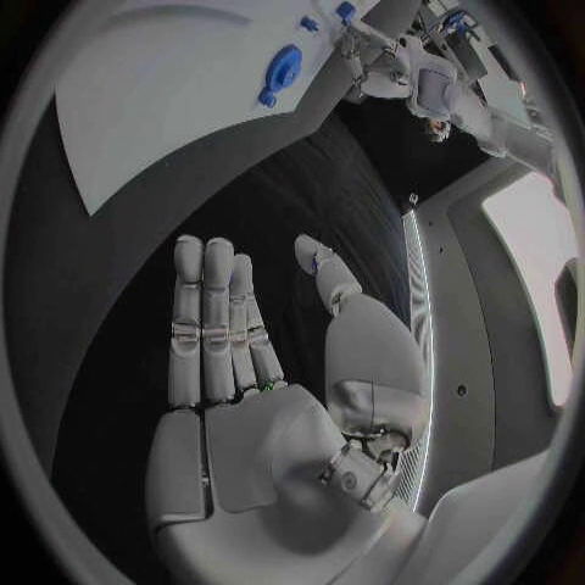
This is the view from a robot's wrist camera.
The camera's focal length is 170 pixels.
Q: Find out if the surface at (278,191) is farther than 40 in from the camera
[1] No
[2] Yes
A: 1
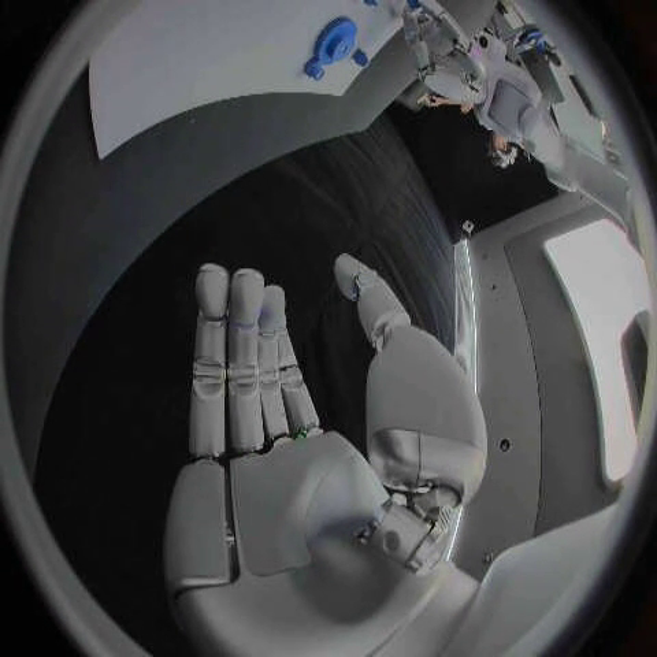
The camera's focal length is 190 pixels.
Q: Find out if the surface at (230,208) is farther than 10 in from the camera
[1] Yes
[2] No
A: 1
